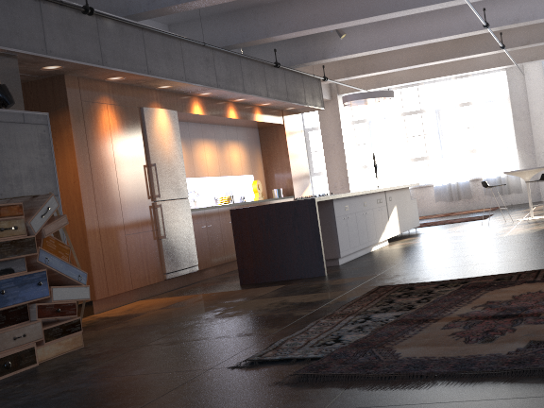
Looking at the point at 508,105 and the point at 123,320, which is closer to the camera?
the point at 123,320

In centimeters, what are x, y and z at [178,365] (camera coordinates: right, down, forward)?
(-61, 106, 555)

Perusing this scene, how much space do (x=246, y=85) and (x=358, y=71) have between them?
5.58m

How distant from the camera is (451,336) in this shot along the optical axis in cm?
495

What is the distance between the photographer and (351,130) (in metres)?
24.2

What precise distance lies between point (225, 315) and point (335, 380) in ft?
11.4

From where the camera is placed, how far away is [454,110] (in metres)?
23.0

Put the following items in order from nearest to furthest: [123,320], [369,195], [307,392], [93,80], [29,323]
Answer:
[307,392] → [29,323] → [123,320] → [93,80] → [369,195]

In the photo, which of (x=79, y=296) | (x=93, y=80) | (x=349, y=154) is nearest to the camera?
(x=79, y=296)

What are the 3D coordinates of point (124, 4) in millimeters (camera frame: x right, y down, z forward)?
(-1789, -2429, 10342)

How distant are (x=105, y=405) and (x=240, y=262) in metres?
5.95

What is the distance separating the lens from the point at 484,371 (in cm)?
400

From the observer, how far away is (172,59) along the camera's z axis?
11.0m

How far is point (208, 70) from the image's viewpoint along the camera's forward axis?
39.3ft

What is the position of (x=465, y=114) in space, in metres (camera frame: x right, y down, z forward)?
(5.39, -2.50, 23.03)

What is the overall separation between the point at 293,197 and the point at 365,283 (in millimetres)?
7453

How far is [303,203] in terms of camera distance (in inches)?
403

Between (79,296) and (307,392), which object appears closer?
(307,392)

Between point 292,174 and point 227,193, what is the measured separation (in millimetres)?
1598

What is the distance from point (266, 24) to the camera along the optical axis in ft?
41.9

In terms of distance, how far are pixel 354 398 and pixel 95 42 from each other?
21.2ft

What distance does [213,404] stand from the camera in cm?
428

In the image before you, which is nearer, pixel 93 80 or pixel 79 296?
pixel 79 296
